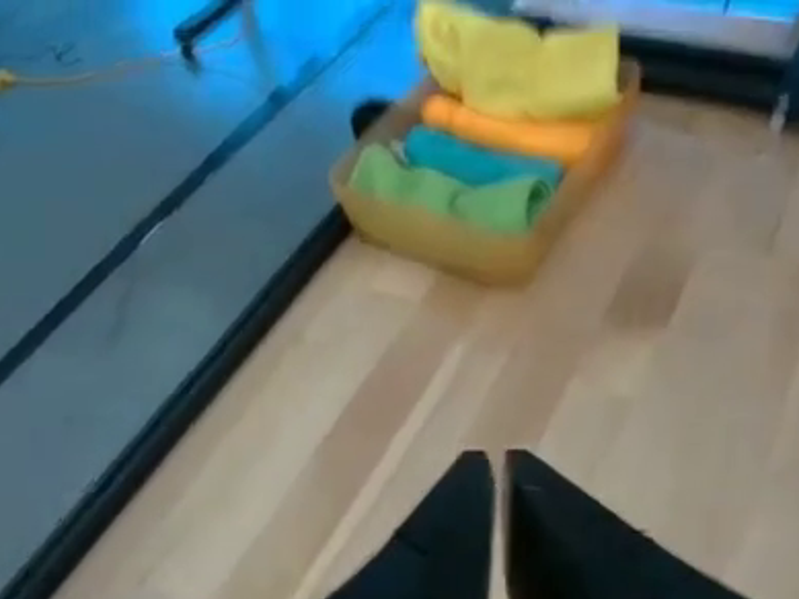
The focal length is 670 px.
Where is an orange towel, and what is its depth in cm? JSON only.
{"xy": [557, 142], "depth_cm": 58.4}
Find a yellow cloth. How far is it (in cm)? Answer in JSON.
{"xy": [520, 72], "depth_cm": 60.2}
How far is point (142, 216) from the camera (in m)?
2.057
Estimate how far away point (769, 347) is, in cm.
48.1
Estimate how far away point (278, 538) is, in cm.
44.3
